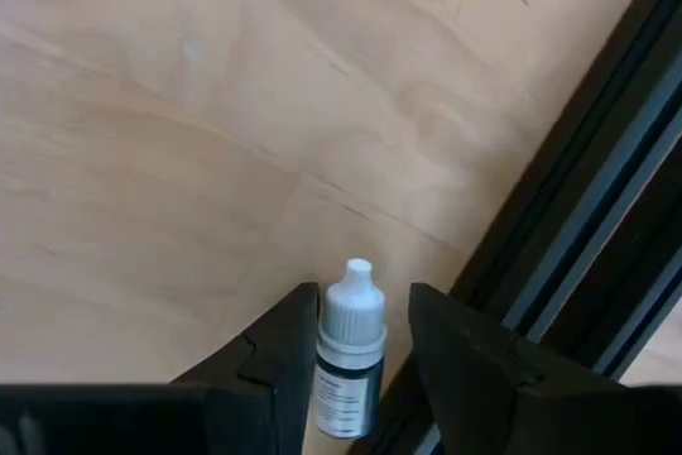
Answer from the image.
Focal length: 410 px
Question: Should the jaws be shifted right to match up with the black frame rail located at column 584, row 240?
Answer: Yes

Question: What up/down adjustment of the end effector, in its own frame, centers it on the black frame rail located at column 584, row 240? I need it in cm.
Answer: Up 1.1 centimeters

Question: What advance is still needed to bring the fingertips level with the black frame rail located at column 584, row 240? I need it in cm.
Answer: 1.4 centimeters

